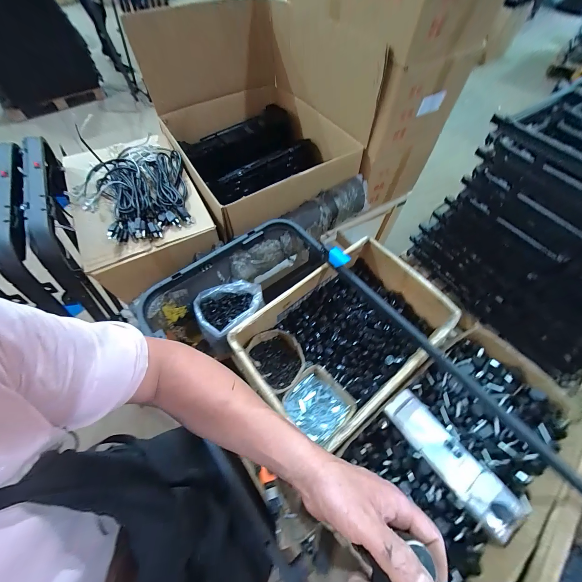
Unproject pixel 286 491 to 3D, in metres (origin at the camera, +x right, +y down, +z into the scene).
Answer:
(-0.012, 0.513, 0.654)

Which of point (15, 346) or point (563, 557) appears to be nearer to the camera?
point (15, 346)

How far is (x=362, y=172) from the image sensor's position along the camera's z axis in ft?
2.994

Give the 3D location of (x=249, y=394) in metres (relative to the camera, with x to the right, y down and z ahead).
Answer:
(-0.056, 0.138, 0.341)

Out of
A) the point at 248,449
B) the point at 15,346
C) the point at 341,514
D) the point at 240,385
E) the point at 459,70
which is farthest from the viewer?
the point at 459,70

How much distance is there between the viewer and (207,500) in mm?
505

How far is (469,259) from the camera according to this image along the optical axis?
1.503 metres

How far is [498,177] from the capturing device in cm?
105.4

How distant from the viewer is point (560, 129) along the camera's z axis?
1.128m

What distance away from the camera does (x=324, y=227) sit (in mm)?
839

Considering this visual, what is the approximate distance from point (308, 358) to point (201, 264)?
402mm

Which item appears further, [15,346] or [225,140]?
[225,140]

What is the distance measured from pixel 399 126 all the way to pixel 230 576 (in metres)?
1.197

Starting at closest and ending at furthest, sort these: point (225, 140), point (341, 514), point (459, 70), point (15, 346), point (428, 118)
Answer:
point (15, 346), point (341, 514), point (459, 70), point (428, 118), point (225, 140)

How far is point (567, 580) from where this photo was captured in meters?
0.435

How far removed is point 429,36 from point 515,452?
3.259 feet

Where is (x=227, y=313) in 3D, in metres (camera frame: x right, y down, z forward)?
(-0.176, 0.062, 0.706)

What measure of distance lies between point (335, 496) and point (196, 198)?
82.5cm

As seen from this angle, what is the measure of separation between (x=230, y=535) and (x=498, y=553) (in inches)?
21.55

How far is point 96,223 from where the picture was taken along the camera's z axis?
739mm

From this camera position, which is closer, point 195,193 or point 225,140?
point 195,193

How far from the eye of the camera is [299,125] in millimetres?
1100

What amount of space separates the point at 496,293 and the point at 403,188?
0.793 meters
